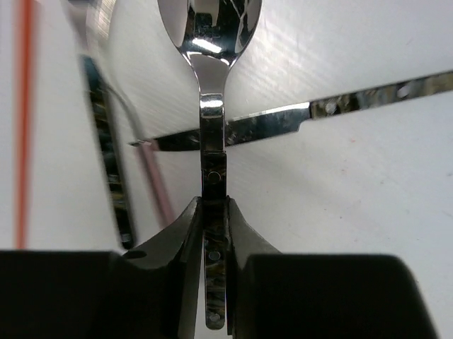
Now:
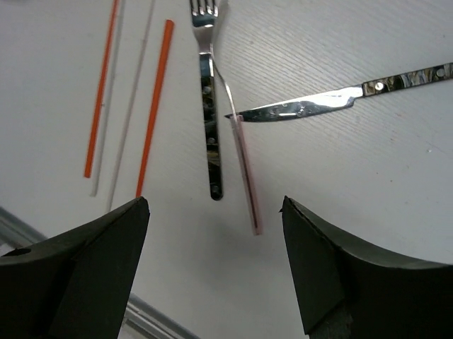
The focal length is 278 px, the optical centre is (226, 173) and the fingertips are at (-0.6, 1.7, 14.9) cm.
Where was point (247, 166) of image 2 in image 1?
[166, 207]
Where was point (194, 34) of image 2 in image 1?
[68, 15]
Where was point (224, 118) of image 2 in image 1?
[127, 145]
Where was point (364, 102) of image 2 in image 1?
[312, 125]
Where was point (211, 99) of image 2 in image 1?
[107, 122]
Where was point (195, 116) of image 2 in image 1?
[85, 142]
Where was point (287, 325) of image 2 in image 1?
out of view
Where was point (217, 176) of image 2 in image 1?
[126, 222]
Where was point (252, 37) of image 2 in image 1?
[159, 26]
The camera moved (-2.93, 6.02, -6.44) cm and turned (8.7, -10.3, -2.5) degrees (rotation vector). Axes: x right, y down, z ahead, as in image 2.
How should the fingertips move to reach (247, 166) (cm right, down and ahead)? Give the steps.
Same point in image 1: (166, 207)
Lens distortion: small
With the camera's turn undone = (166, 207) rotated by (-8.7, 10.3, 2.5) degrees = (214, 248)
Disparity in y = 248 − 166 = 82 px
Pixels from centre = 248 − 173 = 75 px
Depth = (focal length × move down − pixels from centre × move ahead) / disparity = (278 × 6.02 − 75 × (-6.44)) / 82 = (1673.56 − (-483)) / 82 = 2156.56 / 82 = 26.3 cm
Right of the camera = (x − centre x) × depth / focal length = (247 − 226) × 26.3 / 278 = 2.0 cm
Down from the camera = (y − centre y) × depth / focal length = (166 − 173) × 26.3 / 278 = -0.7 cm
From the fingertips = (right, down, depth) − fingertips = (2.0, -0.7, 26.3) − (-0.6, 1.7, 14.9) = (2.6, -2.4, 11.4) cm
Between the fingers? no
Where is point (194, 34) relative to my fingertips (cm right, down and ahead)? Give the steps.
Same point in image 1: (68, 15)
Lens distortion: small
With the camera's turn undone = (68, 15) rotated by (-8.7, 10.3, 2.5) degrees = (142, 71)
Disparity in x = 142 − 194 = -52 px
Pixels from centre = 142 − 226 = -84 px
Depth = (focal length × move right − pixels from centre × move ahead) / disparity = (278 × (-2.93) − (-84) × (-6.44)) / (-52) = (-814.54 − 540.96) / (-52) = -1355.5 / (-52) = 26.1 cm
Right of the camera ≈ -3.1 cm
Down from the camera ≈ -13.2 cm
From the fingertips = (right, down, depth) − fingertips = (-3.1, -13.2, 26.1) − (-0.6, 1.7, 14.9) = (-2.5, -14.9, 11.2) cm
Between the fingers? no
